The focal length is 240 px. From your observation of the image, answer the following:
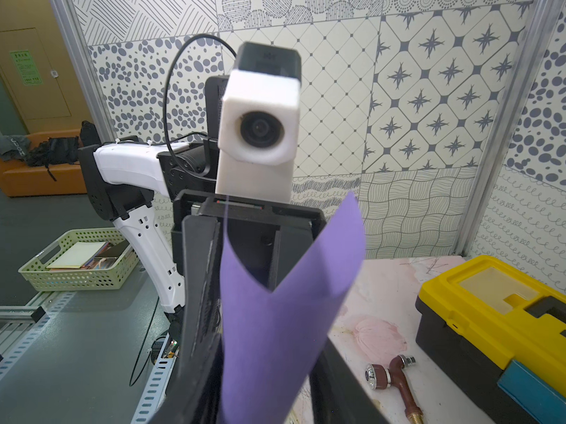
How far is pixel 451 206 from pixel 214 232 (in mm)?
836

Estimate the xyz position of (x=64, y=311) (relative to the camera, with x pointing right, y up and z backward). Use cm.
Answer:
(-61.3, -26.2, -61.8)

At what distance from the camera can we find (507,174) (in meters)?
0.66

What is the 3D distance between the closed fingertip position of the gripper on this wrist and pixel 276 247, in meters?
0.05

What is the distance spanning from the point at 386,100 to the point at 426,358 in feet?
1.81

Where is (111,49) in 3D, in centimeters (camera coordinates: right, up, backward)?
(-41.1, 36.4, -52.7)

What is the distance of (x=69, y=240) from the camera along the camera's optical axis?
791 mm

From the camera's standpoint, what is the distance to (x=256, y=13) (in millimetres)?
510

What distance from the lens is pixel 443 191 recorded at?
0.74 m

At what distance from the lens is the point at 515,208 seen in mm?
648

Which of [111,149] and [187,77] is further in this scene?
[187,77]

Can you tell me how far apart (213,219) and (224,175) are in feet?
0.09

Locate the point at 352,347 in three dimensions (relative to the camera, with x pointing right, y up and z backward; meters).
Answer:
(0.151, -0.280, -0.548)

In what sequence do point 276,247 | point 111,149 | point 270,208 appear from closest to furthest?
point 276,247 < point 270,208 < point 111,149

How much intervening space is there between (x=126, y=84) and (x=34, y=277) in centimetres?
60.4

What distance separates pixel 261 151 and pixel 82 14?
70.6 cm

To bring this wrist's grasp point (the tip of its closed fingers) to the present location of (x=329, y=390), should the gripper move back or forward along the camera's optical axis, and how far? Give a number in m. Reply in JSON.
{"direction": "back", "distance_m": 0.023}

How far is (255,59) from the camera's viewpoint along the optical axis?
0.345 ft

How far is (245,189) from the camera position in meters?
0.15

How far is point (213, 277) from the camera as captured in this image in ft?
0.38

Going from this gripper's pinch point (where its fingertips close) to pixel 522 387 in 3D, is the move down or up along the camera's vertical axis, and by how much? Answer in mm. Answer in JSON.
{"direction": "down", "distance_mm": 179}

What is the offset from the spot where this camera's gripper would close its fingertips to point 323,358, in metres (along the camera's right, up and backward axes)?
(0.021, 0.005, 0.017)

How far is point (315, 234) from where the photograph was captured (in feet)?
0.53

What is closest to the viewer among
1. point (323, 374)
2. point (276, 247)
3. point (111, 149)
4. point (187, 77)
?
point (323, 374)

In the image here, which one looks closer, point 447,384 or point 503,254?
point 447,384

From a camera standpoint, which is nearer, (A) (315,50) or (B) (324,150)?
(A) (315,50)

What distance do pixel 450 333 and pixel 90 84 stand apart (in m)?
0.93
